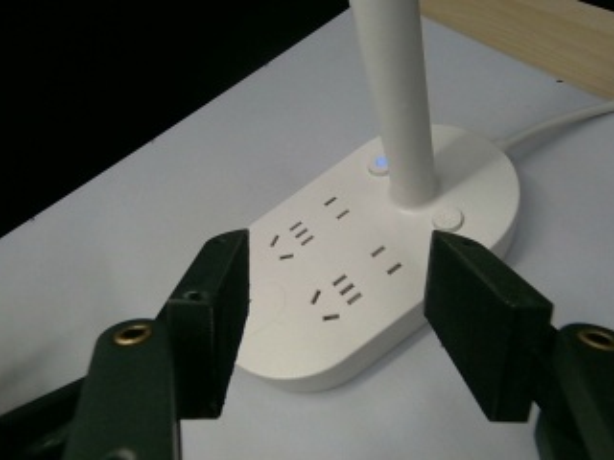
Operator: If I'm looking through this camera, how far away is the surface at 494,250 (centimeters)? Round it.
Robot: Roughly 20 cm.
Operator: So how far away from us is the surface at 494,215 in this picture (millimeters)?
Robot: Around 202 mm.
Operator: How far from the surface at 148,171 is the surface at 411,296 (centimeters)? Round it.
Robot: Close to 26 cm.
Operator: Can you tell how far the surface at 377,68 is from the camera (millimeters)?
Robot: Maybe 150 mm.
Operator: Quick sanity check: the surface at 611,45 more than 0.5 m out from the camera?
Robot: no
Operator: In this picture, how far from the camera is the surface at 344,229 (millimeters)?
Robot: I'd estimate 224 mm.
